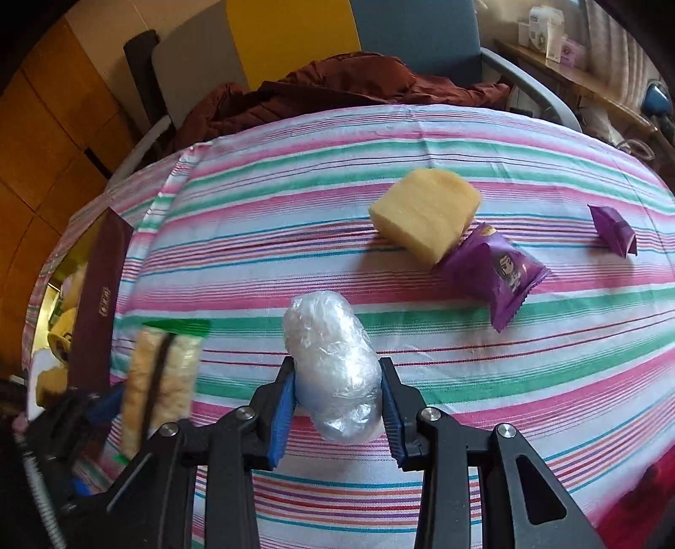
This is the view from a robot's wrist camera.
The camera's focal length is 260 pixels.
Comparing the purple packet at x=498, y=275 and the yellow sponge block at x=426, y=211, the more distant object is the yellow sponge block.
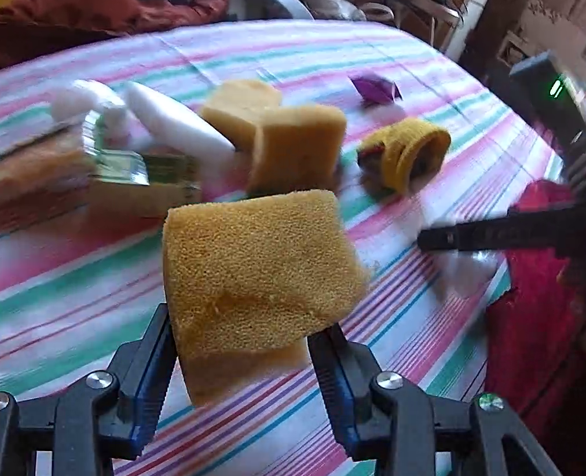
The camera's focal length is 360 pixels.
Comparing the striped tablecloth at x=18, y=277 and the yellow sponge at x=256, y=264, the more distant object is the striped tablecloth.
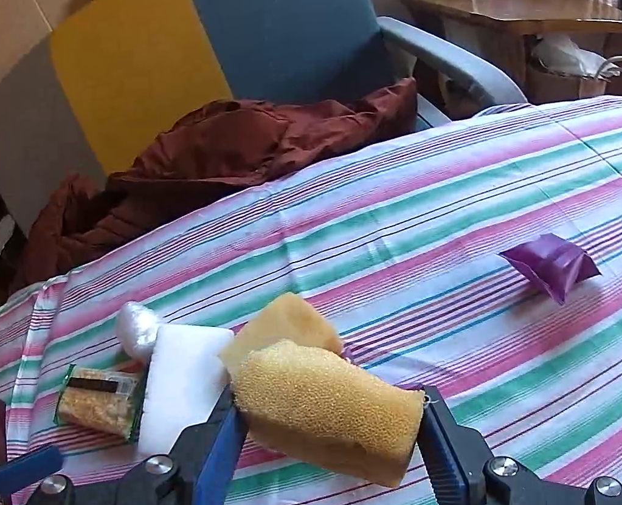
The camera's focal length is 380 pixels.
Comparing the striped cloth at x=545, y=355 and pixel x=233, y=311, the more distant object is pixel x=233, y=311.
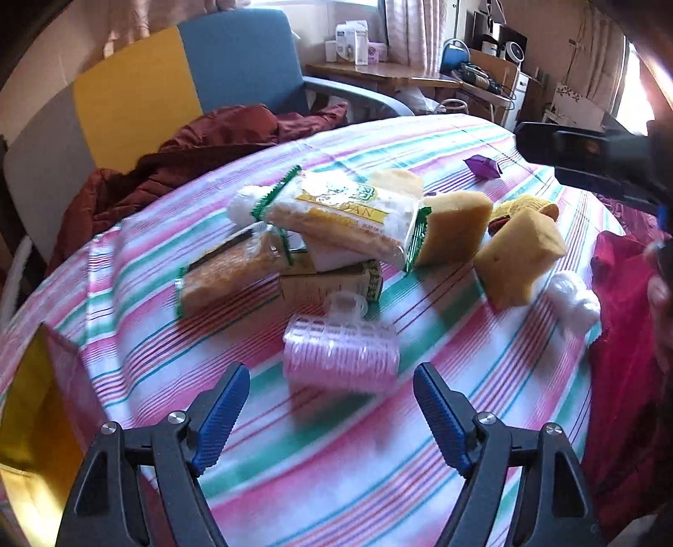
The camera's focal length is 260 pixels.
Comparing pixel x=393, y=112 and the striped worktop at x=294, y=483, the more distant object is pixel x=393, y=112.
